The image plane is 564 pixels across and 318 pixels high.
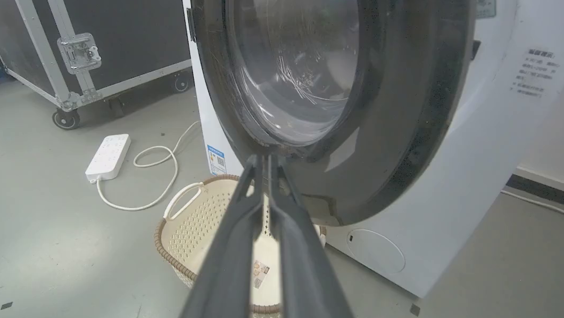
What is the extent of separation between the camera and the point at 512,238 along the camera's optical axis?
0.691 m

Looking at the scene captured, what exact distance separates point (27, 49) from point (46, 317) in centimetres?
90.6

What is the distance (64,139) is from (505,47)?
53.30 inches

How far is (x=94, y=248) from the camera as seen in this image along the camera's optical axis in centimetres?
61.7

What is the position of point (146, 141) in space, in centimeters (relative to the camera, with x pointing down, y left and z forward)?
(-6.8, 54.5, 99.6)

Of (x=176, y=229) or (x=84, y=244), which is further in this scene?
(x=84, y=244)

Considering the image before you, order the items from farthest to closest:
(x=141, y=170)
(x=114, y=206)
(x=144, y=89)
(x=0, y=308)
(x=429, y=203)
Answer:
1. (x=144, y=89)
2. (x=141, y=170)
3. (x=114, y=206)
4. (x=0, y=308)
5. (x=429, y=203)

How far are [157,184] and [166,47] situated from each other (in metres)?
0.711

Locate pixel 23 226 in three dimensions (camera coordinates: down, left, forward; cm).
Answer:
(19.2, 72.7, 65.5)

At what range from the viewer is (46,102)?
50.05 inches

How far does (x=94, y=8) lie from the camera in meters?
0.832

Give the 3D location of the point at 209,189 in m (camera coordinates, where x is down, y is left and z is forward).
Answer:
(0.071, 0.172, 0.606)

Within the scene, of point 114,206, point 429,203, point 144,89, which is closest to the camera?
point 429,203

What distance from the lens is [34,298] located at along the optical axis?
0.513 meters

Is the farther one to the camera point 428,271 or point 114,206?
point 114,206

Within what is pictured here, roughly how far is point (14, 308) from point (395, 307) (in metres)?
0.804

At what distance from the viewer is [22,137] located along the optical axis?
3.288ft

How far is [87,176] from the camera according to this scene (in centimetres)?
79.0

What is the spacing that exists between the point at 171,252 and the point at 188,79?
1123mm

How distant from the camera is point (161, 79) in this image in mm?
1434

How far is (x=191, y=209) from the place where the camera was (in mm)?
572

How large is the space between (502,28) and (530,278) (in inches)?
23.98

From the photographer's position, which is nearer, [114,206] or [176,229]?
[176,229]
